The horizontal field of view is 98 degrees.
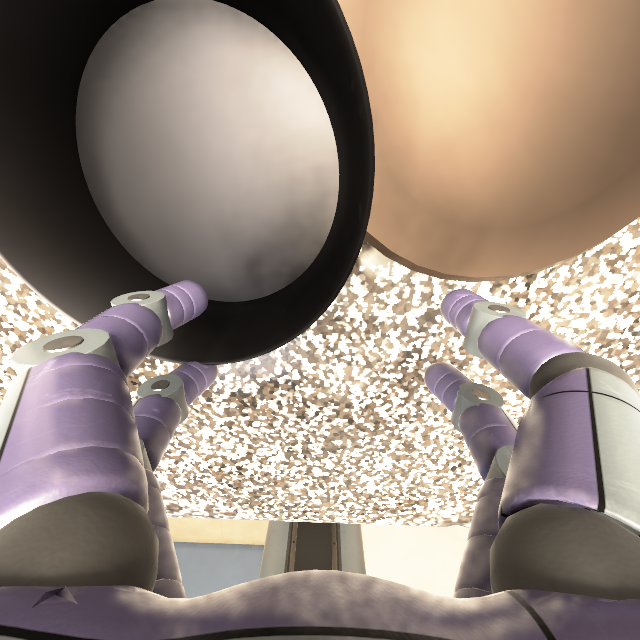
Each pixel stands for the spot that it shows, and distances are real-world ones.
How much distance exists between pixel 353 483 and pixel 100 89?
350 millimetres

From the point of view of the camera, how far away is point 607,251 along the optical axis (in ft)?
0.60

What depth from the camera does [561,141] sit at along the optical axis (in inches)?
5.73

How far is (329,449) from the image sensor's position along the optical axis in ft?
0.86

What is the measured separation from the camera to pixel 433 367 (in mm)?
157

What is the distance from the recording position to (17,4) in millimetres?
109

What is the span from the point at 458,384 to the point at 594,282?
143 mm

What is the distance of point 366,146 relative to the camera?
0.10m

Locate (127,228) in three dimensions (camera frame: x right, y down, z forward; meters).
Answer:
(-0.123, -0.058, 0.178)

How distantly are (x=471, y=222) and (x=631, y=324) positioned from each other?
15.8 centimetres

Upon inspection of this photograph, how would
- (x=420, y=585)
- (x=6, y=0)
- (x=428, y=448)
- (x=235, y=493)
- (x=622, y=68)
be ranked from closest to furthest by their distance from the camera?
(x=6, y=0) → (x=622, y=68) → (x=428, y=448) → (x=235, y=493) → (x=420, y=585)

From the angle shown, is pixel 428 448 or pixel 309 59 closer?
pixel 309 59

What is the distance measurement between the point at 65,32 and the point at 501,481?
256 millimetres

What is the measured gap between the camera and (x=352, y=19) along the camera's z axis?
13.1 cm

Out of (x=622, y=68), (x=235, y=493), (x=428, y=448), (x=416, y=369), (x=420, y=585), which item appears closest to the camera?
(x=622, y=68)

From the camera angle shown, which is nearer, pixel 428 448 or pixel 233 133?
pixel 233 133

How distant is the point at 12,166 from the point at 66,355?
135mm

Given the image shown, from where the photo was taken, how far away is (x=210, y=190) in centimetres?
16.3

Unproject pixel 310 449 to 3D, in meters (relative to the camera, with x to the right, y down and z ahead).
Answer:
(-0.009, 0.123, 0.264)

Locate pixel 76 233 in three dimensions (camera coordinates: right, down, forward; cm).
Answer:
(-14.1, -5.0, 16.1)

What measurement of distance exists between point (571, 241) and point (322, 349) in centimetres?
17.5

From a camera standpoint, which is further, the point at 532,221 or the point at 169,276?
the point at 169,276

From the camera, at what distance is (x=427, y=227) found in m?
0.17
